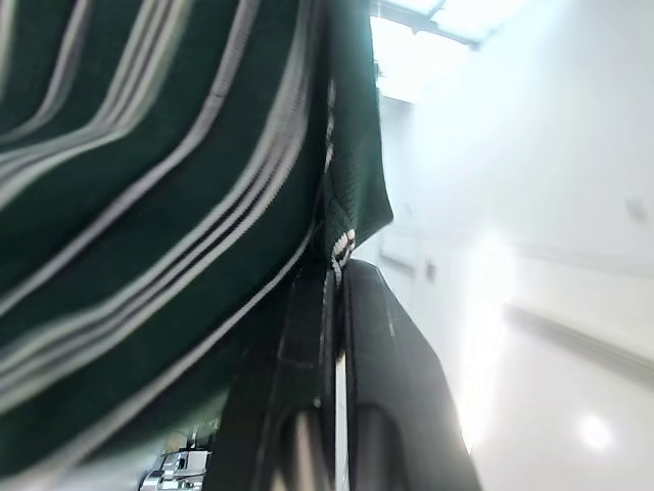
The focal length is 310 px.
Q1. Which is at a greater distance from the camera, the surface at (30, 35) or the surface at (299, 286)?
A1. The surface at (30, 35) is deeper.

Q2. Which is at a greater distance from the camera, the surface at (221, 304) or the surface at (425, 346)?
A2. The surface at (221, 304) is deeper.

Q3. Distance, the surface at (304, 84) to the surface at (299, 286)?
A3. The distance is about 6.5 cm.

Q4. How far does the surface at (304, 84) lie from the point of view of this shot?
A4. Close to 9.6 cm.

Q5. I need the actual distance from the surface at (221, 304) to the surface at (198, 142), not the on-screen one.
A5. It's about 5.1 cm.

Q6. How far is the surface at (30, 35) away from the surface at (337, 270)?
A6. Somewhere around 12.3 cm.

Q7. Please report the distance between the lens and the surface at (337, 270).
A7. Depth: 8.0 cm.

